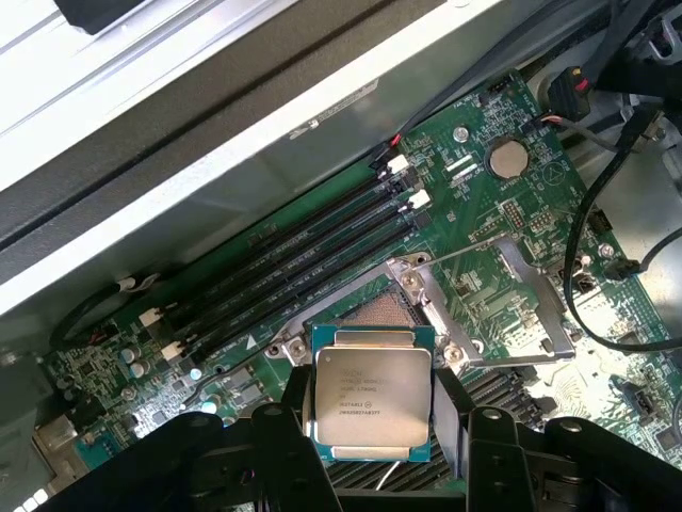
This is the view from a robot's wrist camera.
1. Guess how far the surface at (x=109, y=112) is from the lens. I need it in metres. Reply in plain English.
I'd say 0.247m.
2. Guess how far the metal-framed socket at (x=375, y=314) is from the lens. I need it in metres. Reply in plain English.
I'd say 0.223m.
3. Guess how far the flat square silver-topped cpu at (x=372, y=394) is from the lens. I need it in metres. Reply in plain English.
I'd say 0.137m.
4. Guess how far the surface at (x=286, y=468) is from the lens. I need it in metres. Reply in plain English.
I'd say 0.079m.
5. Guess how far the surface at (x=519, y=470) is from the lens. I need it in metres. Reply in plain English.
I'd say 0.078m.
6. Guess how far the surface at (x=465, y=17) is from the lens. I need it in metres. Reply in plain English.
I'd say 0.075m.
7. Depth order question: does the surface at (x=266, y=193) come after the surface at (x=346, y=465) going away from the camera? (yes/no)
no
